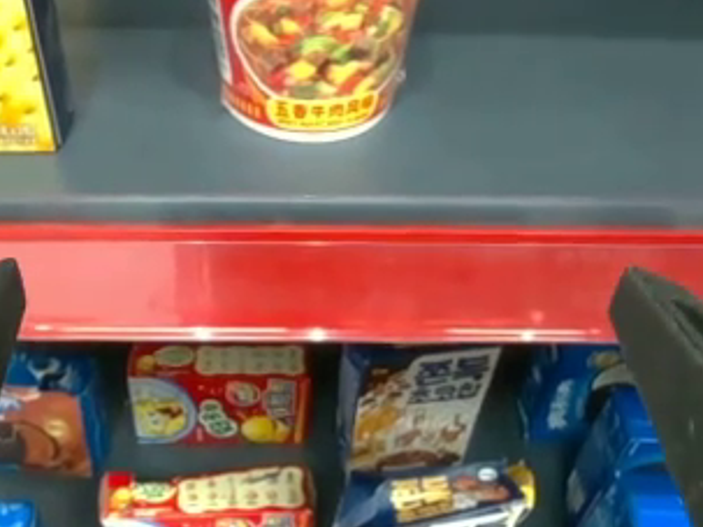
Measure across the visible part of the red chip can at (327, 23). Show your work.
Physical size ≈ 6.9 cm
Edges: (212, 23), (411, 23)
Apparent size = 411 - 212 = 199 px
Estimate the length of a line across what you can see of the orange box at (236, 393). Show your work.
Physical size ≈ 14.6 cm
Edges: (131, 393), (309, 393)
Apparent size = 309 - 131 = 178 px
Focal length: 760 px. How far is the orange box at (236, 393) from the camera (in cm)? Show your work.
Distance from the camera = focal length · physical size / apparent size = 760 · 14.6 / 178 = 62.3 cm
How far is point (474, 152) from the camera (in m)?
0.278
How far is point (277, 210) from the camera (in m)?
0.255
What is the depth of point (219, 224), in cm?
25.8
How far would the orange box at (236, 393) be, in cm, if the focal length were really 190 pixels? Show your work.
Distance from the camera = focal length · physical size / apparent size = 190 · 14.6 / 178 = 15.6 cm
